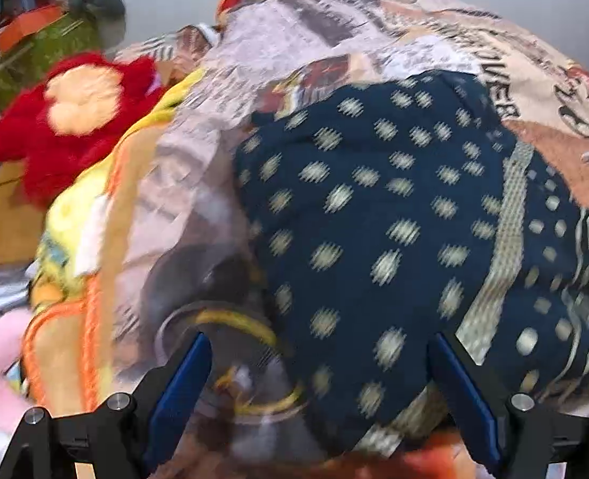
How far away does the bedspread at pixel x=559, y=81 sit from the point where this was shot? 320 mm
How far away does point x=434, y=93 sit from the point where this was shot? 187 mm
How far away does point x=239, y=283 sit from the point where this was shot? 196 mm
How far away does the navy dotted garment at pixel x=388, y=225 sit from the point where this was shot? 140 mm
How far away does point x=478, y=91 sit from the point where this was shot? 200 mm
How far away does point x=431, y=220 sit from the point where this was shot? 142 mm
